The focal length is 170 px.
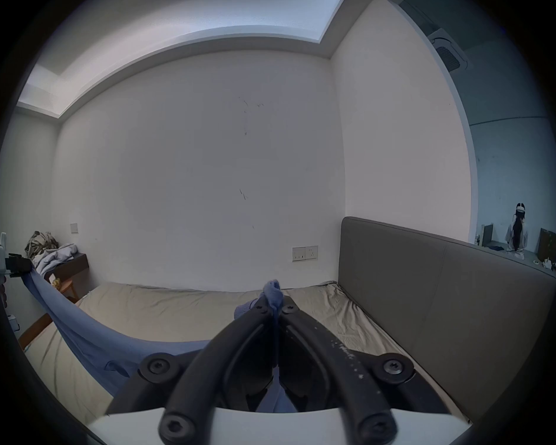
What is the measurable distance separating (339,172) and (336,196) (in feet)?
0.559

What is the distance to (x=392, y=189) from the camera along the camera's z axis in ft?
2.151

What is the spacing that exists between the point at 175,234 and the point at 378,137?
133.8 centimetres

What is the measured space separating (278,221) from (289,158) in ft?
1.337

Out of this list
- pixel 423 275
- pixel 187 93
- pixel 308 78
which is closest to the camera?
pixel 423 275

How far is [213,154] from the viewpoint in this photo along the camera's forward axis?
0.947m

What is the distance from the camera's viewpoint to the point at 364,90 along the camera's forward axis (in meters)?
0.698

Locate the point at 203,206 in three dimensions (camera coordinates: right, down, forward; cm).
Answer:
(-46.7, -10.0, 98.0)

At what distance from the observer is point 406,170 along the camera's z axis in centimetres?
55.6

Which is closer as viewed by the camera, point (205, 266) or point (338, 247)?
point (205, 266)

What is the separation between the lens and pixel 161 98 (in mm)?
816

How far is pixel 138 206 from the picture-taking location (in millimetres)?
905

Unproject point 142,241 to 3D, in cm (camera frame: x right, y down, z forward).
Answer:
(-96.7, 13.0, 93.7)

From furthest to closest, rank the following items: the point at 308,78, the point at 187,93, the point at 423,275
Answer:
the point at 308,78 → the point at 187,93 → the point at 423,275

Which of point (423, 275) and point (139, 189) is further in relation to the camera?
point (139, 189)

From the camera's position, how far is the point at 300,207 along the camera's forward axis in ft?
3.491

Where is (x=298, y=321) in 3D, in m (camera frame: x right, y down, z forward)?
(0.010, 0.049, 0.074)

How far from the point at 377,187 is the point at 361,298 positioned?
61.7 cm

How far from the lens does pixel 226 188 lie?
0.986 m

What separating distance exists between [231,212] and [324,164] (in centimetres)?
68.1

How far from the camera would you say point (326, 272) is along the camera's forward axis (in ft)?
3.771

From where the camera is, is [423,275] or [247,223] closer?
[423,275]

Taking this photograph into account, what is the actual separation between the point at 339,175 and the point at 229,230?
0.812 m
